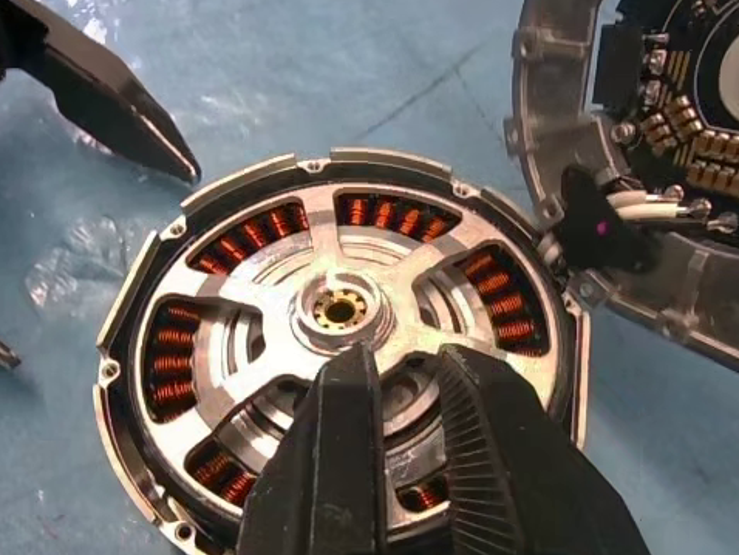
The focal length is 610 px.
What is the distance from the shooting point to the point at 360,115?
20.6 centimetres

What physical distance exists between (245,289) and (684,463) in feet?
0.34

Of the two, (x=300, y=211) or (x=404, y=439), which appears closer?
(x=404, y=439)

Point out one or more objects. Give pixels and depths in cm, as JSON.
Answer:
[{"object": "spoked rotor", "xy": [340, 333], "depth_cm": 11.0}]

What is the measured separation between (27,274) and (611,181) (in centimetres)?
15.5

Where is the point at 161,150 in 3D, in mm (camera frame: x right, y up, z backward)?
(-60, 37, -172)

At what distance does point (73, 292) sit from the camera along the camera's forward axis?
16.6 centimetres

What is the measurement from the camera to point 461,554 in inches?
2.78

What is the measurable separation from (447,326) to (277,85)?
0.13 m

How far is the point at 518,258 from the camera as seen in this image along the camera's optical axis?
0.419 feet

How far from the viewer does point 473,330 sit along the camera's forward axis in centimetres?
11.8

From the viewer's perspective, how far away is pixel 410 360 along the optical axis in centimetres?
11.2

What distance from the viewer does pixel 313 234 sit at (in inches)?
5.32

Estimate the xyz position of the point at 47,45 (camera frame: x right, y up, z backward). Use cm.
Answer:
(-9.1, 6.6, -16.7)

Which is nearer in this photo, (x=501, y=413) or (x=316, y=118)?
(x=501, y=413)

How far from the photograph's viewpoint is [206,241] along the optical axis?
134mm

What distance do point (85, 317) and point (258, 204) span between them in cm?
6.4
